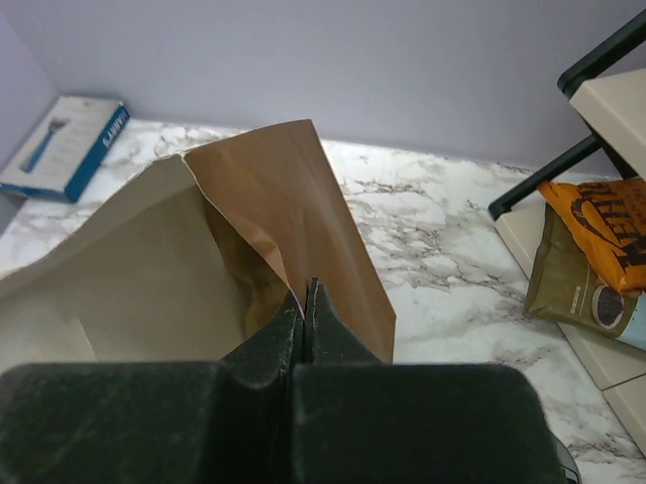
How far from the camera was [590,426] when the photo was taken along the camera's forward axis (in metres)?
0.41

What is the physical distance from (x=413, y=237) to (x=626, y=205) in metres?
0.25

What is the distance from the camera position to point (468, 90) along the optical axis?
52.8cm

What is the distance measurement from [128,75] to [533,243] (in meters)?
0.64

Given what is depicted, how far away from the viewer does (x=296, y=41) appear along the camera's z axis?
1.690 feet

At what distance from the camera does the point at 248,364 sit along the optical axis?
7.9cm

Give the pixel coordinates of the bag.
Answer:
(294, 192)

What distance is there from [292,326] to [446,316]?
0.41 meters

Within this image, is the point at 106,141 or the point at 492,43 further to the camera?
the point at 106,141

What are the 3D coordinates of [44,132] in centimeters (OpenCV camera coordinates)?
(-44.2, -17.6, 61.7)

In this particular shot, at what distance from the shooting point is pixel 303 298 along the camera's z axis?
0.427 feet

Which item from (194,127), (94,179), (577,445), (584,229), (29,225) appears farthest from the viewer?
(194,127)

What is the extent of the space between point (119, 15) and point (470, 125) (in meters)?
0.51

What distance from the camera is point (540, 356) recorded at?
0.45 meters

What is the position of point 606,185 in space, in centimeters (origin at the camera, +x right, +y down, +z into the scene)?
(35.3, -7.4, 49.3)

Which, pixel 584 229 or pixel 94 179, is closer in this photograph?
pixel 584 229

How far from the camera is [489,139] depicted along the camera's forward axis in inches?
23.09

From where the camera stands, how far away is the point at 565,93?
1.222 feet
